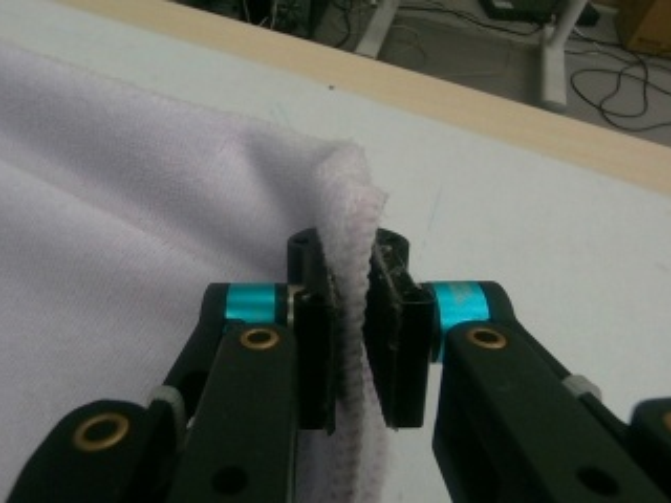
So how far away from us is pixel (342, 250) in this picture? About 0.093 m.
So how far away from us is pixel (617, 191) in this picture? About 0.220 m.
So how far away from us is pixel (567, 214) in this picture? About 0.205 m.
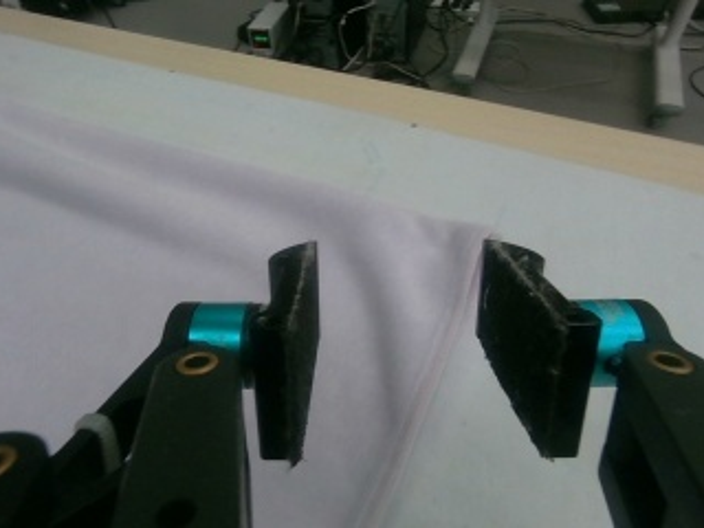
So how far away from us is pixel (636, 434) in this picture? About 0.063 m.
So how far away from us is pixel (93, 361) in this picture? About 0.204 m.
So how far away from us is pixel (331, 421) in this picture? About 0.183 m.
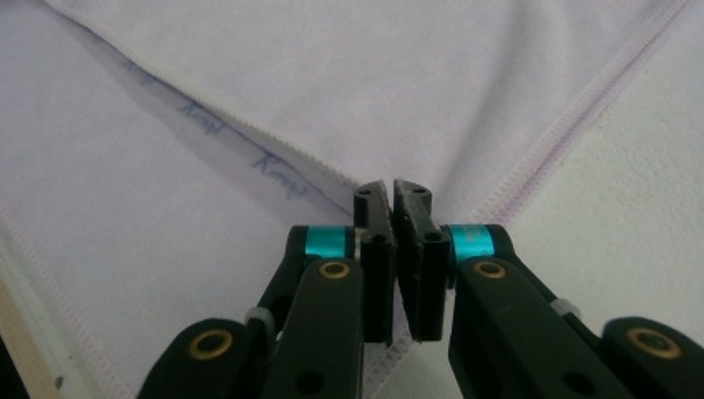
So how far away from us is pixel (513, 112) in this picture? About 0.152 m.
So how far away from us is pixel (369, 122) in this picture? About 0.154 m.
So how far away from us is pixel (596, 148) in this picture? About 0.140 m.
